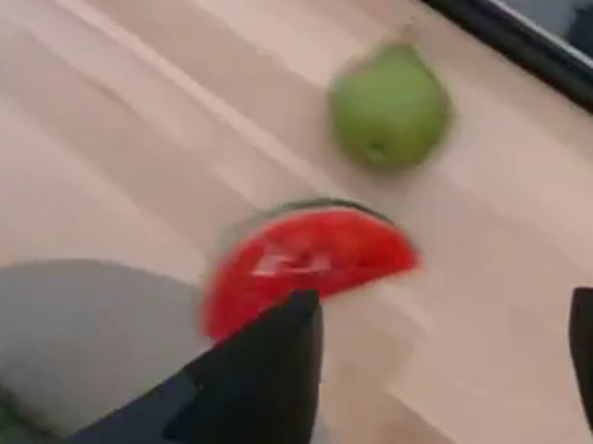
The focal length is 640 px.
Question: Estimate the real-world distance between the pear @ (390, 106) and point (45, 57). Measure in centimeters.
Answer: Best guess: 27.5 cm.

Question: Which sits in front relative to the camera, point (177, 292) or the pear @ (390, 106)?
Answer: It looks like the pear @ (390, 106) is nearer.

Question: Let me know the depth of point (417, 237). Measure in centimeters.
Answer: About 44.0 cm from the camera.

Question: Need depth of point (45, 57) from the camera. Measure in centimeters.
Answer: Somewhere near 49.7 cm.

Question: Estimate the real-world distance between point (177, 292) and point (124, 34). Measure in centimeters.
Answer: I get 20.5 cm.

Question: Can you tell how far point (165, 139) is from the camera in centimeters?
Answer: Depth: 47.4 cm.

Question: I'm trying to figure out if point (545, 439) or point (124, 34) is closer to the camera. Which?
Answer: point (545, 439)

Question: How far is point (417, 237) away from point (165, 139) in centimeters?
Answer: I'd say 19.9 cm.

